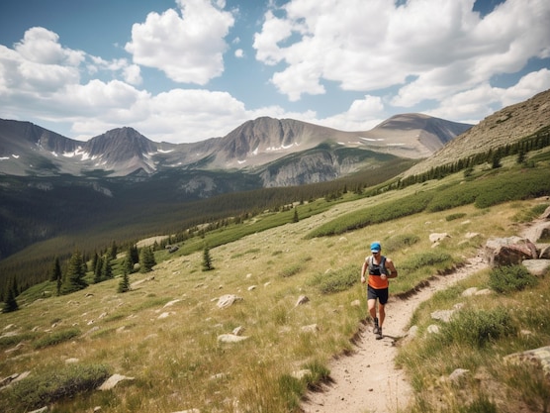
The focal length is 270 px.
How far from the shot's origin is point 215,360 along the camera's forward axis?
951 centimetres

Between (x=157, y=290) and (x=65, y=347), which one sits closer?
(x=65, y=347)

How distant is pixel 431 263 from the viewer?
15.0 meters

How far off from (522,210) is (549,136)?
6040 centimetres

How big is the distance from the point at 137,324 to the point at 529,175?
123 feet

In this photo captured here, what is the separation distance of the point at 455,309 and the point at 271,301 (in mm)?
9737

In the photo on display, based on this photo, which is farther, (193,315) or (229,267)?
(229,267)

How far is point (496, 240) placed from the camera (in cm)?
1222

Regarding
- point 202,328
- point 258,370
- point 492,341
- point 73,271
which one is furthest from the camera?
point 73,271

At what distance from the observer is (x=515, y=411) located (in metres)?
3.97

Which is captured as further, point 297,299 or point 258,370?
point 297,299

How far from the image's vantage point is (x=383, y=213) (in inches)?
1577

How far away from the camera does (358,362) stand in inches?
319

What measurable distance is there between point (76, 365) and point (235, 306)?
8001 mm

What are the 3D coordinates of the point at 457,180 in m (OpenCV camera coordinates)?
(34.35, -4.75, 51.08)

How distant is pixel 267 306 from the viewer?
15.1 metres

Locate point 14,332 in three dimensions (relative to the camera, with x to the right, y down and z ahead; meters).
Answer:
(-24.11, 11.67, 25.45)

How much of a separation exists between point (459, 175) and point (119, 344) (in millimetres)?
68113

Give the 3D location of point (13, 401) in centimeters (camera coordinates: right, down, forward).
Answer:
(-789, 589, 830)

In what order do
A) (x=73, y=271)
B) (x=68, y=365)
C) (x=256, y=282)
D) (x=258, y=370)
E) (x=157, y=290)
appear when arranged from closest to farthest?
(x=258, y=370) < (x=68, y=365) < (x=256, y=282) < (x=157, y=290) < (x=73, y=271)

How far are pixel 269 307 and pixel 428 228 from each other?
1694 cm

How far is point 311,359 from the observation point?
25.7 ft

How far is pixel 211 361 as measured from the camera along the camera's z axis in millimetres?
9399
